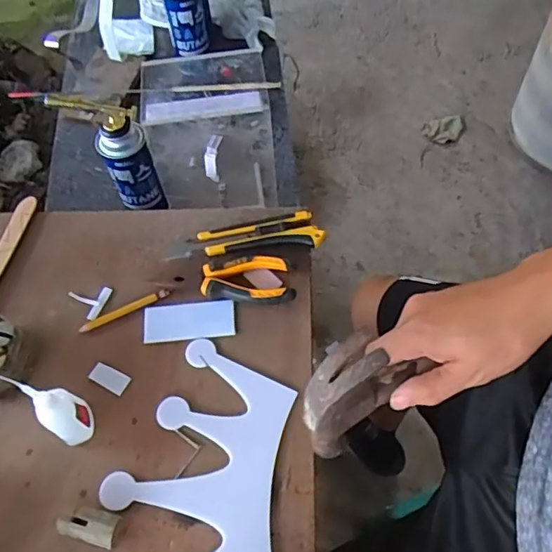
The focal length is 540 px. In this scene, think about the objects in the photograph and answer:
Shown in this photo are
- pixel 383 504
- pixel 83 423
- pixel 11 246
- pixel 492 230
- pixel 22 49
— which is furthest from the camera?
pixel 22 49

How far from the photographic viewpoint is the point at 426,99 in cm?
172.5

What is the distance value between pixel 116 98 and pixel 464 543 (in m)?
0.887

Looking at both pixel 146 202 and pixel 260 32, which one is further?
pixel 260 32

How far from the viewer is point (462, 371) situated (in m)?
0.385

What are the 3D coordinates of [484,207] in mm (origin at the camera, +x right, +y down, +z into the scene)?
(584, -192, 1517)

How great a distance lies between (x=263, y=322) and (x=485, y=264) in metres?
1.080

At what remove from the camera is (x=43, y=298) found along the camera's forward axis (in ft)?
1.890

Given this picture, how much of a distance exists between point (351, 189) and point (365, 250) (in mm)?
208

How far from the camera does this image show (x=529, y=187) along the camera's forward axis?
1537 mm

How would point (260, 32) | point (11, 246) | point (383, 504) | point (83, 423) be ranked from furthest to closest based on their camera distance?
point (383, 504)
point (260, 32)
point (11, 246)
point (83, 423)

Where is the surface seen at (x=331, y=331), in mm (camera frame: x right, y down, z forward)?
(140, 140, 1381)

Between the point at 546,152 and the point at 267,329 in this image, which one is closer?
the point at 267,329

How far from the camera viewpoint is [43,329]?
55.8cm

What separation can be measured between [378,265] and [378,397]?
42.10 inches

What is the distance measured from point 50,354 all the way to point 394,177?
127.6 centimetres

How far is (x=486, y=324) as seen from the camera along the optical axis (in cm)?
38.1

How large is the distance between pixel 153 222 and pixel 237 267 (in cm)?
12.3

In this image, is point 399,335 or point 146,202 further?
point 146,202

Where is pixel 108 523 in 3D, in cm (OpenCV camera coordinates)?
(-13.8, 20.4, 44.7)

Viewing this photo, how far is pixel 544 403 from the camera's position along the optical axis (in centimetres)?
44.3

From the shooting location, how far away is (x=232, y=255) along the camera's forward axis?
57.8cm

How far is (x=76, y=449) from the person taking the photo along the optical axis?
1.643ft
